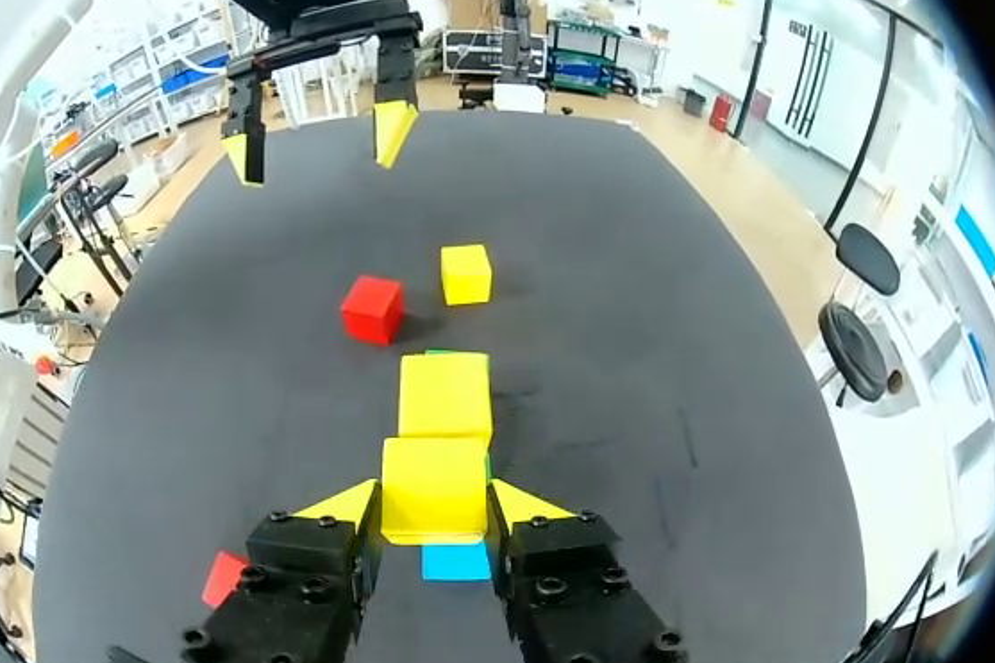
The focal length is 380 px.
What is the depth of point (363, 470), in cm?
19.6
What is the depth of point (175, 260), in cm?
31.2
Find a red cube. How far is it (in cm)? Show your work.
Position in the image: (374, 302)
Opposite edges: (366, 339), (378, 280)
Size in the image = sqrt((378 - 366)^2 + (339 - 280)^2) = 60 px
Actual size ≈ 3.9 cm
Distance = focal length * actual size / size in the image = 380 * 3.9 / 60 = 24.7 cm
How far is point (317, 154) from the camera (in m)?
0.425
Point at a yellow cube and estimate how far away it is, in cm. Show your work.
Position in the image: (465, 267)
Opposite edges: (467, 245), (467, 302)
Size in the image = 302 - 245 = 57 px
Actual size ≈ 4.0 cm
Distance = focal length * actual size / size in the image = 380 * 4.0 / 57 = 26.7 cm
